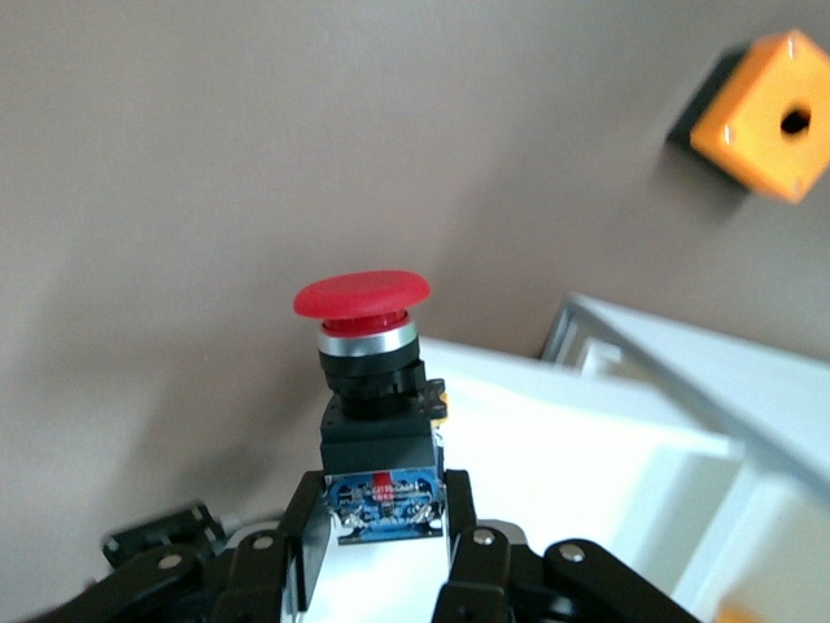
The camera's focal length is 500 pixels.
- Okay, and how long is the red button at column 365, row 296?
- Roughly 3.9 centimetres
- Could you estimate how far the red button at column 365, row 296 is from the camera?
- Roughly 14.2 centimetres
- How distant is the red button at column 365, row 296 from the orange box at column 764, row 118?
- Roughly 32.1 centimetres
